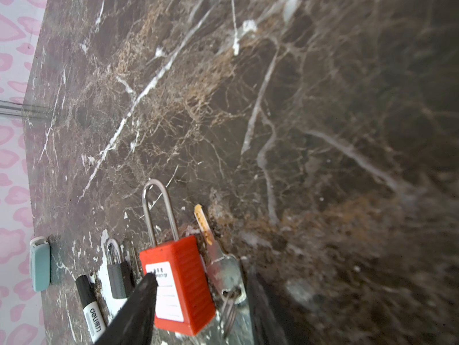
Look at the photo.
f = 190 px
In this photo, which edge of the small black padlock at (x=119, y=270) faces toward the key at (x=224, y=268): right or left?
Answer:
Right.
For which would a laser rangefinder at the camera measure a longer light flight time: the red padlock at (x=186, y=309) or the small black padlock at (x=119, y=270)?
Answer:
The small black padlock.
In the camera image, which way does the gripper travel when it goes straight from the key at (x=224, y=268) over to the small black padlock at (x=119, y=270): left or right?
Answer:
Left.
If someone denied that the key at (x=224, y=268) is farther from the camera than the small black padlock at (x=119, y=270), would they be right or wrong?
Answer:
Right.
